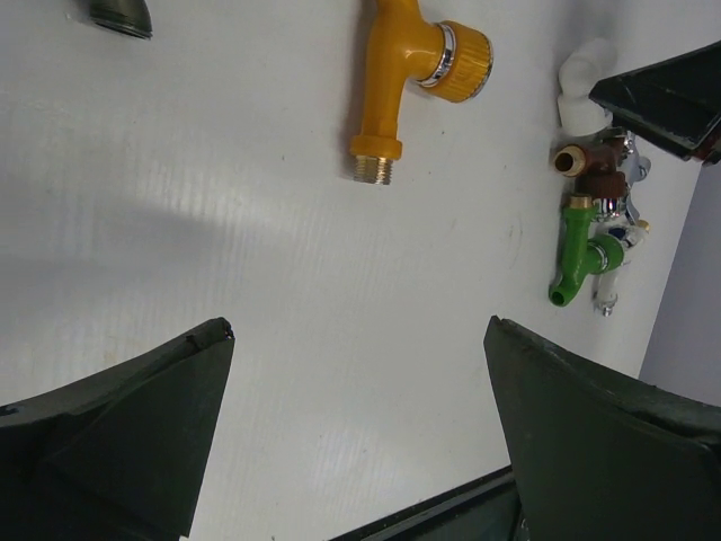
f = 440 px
The axial distance from the jaws to the orange faucet is 14.5 cm.
The lateral offset of the orange faucet from the gripper fingertips is 4.3 cm right.
